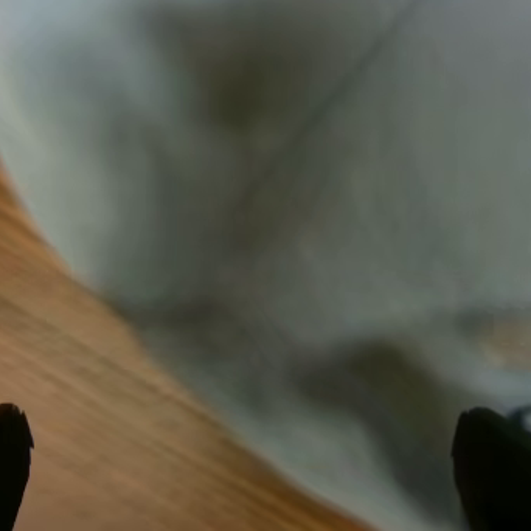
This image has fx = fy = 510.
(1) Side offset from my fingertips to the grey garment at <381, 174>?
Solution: 0.034 m to the right
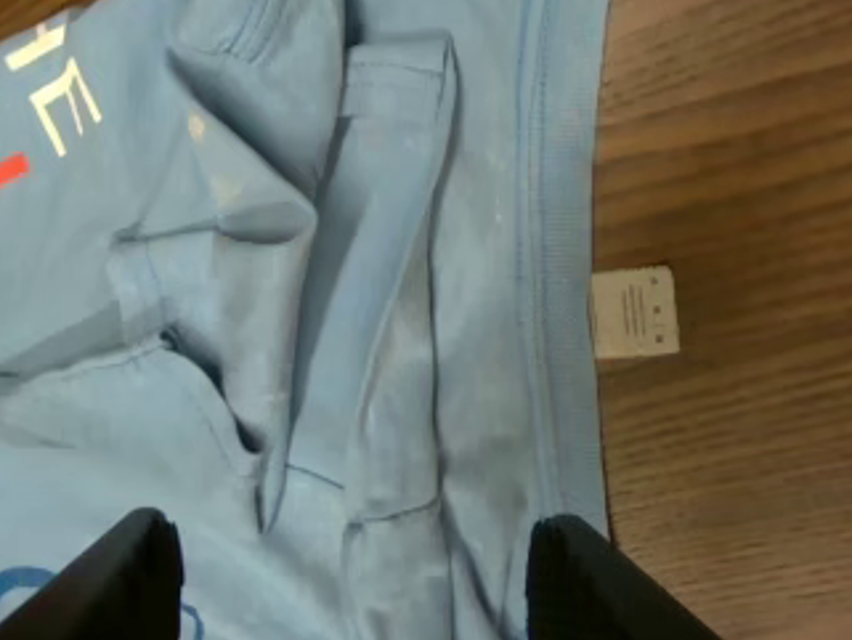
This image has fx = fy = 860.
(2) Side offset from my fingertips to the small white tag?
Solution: 0.083 m to the right
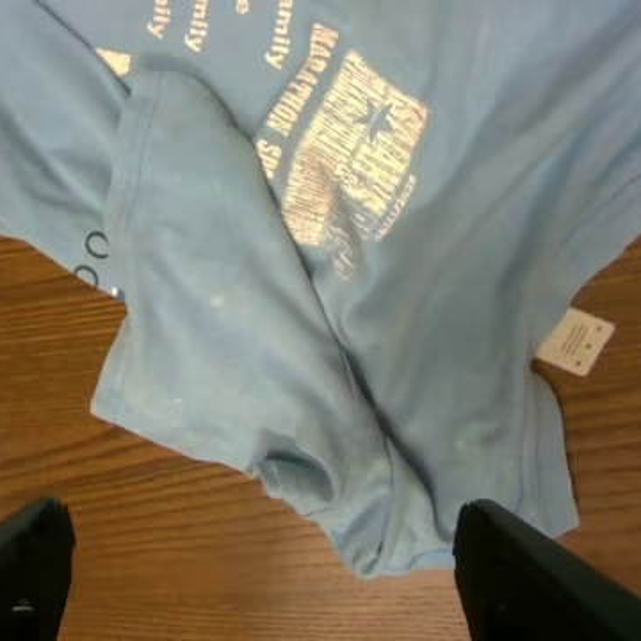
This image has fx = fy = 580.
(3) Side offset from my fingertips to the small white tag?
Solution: 0.136 m to the right
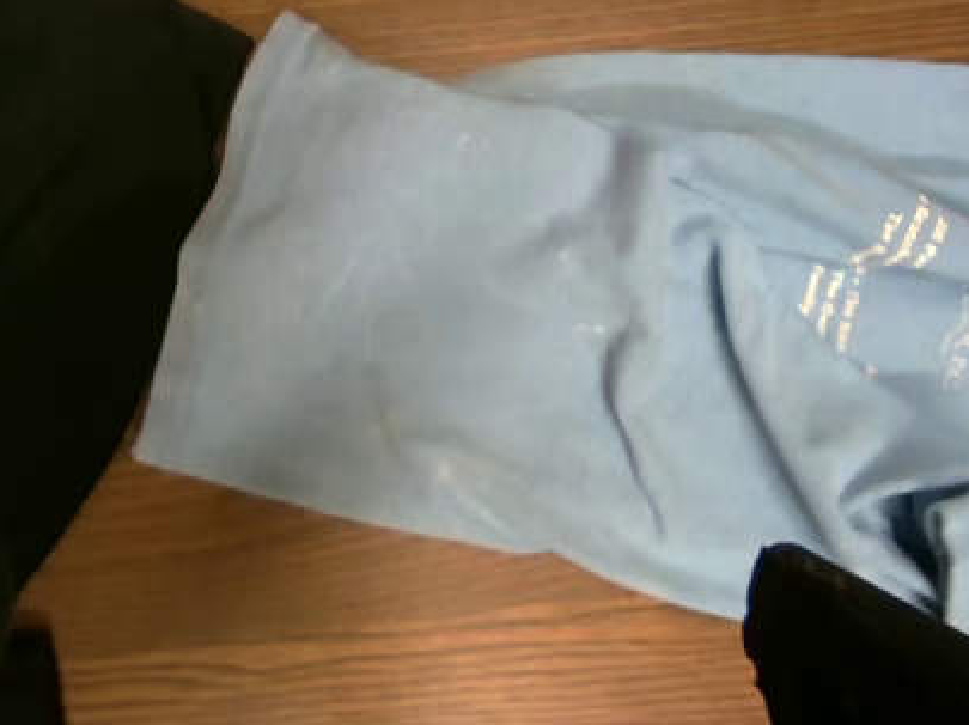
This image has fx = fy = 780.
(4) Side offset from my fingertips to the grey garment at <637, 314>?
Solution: 0.105 m to the right
